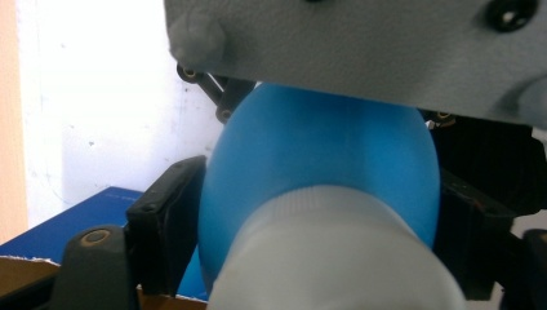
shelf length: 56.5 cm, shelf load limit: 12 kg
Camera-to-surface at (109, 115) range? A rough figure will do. ~35 centimetres
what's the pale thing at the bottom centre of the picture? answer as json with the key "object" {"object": "cap"}
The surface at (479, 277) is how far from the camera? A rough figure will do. ~7 centimetres
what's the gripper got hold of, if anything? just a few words a blue object with a whitish top
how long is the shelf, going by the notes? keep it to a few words 56.5 cm
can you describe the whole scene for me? a close-up wrist view shows a rounded blue object with a whitish cap-like top between black gripper parts. a grey piece of the gripper crosses the top of the view. behind it there's a white surface with a few dark specks, and something flat and blue with a brown cardboard-like edge at the lower left.
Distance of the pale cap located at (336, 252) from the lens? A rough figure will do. ~5 centimetres
